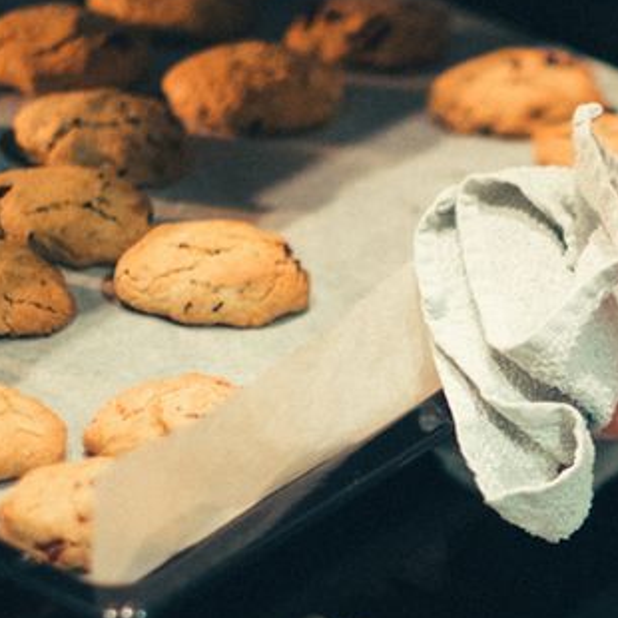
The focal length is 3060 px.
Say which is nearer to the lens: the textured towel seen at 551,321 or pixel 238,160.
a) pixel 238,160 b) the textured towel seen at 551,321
b
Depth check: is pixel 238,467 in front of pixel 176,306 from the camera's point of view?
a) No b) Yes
b
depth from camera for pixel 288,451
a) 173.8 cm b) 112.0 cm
b
